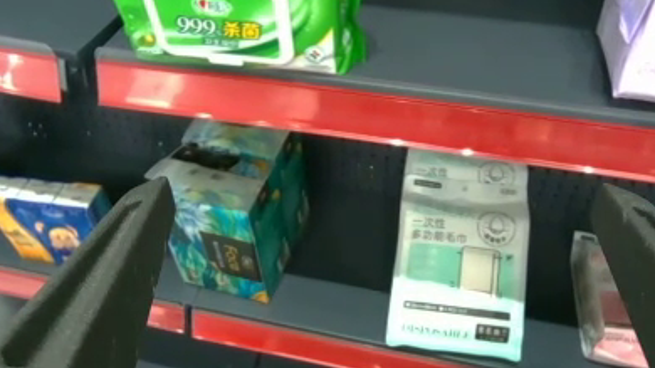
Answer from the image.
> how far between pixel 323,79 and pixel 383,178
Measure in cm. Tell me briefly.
Around 43.0 cm.
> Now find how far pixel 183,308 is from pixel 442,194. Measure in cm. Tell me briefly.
About 37.9 cm, straight-line.
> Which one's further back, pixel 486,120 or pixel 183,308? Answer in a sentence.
Pixel 183,308, it's more distant.
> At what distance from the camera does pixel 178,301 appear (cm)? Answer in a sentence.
It's roughly 73.3 cm from the lens.
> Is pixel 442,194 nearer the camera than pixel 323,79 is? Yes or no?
No
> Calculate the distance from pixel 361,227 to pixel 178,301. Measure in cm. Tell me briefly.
About 28.6 cm apart.
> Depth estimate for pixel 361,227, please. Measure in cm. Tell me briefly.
Estimated at 83.3 cm.
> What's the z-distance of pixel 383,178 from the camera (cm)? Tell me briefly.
About 86.2 cm.
